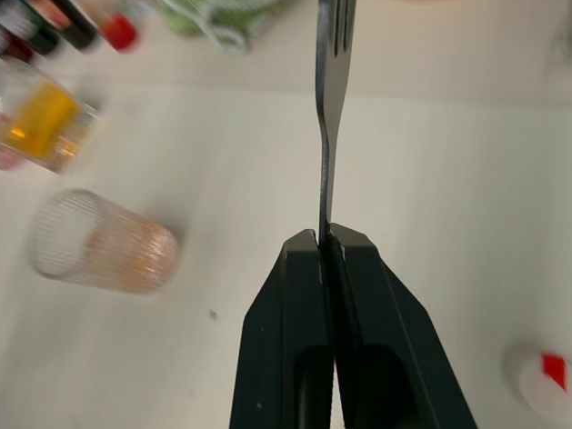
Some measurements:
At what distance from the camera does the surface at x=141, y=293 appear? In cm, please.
32.4

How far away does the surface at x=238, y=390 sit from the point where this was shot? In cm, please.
5.6

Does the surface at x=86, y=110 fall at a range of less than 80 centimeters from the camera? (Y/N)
Y.

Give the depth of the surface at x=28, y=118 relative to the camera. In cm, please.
37.8

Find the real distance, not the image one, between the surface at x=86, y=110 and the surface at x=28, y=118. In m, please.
0.061

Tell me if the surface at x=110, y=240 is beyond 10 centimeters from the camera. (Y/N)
Y.

